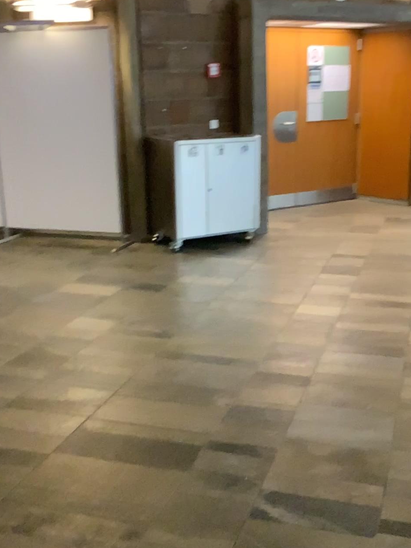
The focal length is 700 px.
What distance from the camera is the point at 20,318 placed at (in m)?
4.66

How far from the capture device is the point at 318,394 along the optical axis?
3.44m

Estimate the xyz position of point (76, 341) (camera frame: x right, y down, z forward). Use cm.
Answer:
(-77, 40, 423)

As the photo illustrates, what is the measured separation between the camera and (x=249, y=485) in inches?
106

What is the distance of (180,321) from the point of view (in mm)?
4514

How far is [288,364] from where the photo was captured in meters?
3.81

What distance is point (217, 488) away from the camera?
8.77 ft

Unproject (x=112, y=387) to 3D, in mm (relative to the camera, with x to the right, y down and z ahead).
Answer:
(-472, 576, 3590)

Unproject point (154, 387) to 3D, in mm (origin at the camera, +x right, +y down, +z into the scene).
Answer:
(-256, 575, 3575)

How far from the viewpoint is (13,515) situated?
2.57 m

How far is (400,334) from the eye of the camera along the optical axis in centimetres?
417

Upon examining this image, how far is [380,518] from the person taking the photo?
2.45m
